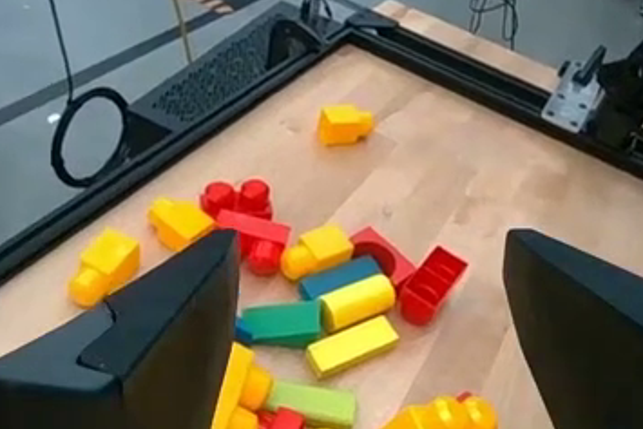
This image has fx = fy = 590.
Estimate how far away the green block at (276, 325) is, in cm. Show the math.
True size: about 5.7 cm
Edges: (245, 328), (320, 322)
Size in the image = sqrt((320 - 245)^2 + (328 - 322)^2) = 75 px
Depth = focal length * true size / size in the image = 590 * 5.7 / 75 = 44.8 cm
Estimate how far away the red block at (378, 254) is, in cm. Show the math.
True size: about 5.8 cm
Edges: (356, 236), (407, 279)
Size in the image = sqrt((407 - 356)^2 + (279 - 236)^2) = 67 px
Depth = focal length * true size / size in the image = 590 * 5.8 / 67 = 51.1 cm
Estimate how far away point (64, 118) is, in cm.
142.1
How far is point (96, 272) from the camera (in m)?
0.441
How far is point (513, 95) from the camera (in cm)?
78.2
